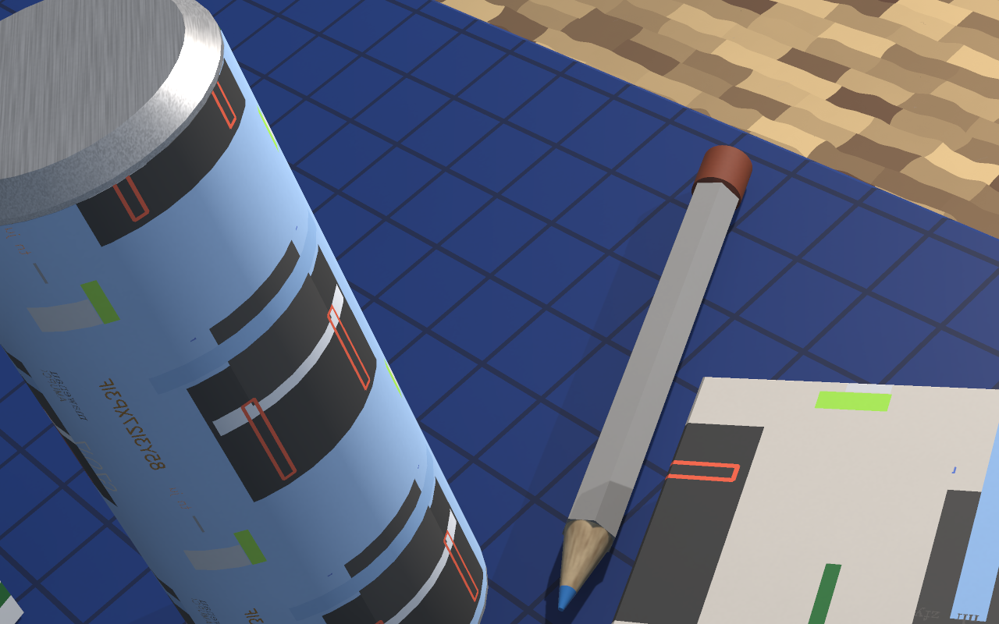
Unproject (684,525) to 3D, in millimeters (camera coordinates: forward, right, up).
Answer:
(359, 31, -36)

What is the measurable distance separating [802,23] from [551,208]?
1173 mm

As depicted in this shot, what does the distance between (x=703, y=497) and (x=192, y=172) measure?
0.111 metres

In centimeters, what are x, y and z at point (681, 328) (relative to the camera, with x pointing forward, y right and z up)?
(41.9, 3.6, -0.3)

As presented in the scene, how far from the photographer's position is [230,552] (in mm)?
345

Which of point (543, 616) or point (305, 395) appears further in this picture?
point (543, 616)

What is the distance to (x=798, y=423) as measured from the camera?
0.367 meters

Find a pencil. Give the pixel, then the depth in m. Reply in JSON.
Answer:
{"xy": [651, 367], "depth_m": 0.410}

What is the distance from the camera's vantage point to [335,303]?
33.9 cm

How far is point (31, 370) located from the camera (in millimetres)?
325

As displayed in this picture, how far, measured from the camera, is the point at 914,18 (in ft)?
5.142

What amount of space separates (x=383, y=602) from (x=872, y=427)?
0.089 meters

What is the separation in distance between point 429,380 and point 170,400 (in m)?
0.126

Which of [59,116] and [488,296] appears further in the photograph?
[488,296]

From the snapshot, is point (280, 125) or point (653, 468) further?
point (280, 125)

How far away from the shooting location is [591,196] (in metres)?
0.469

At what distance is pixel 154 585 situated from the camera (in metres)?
0.425

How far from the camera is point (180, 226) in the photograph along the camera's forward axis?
305 mm
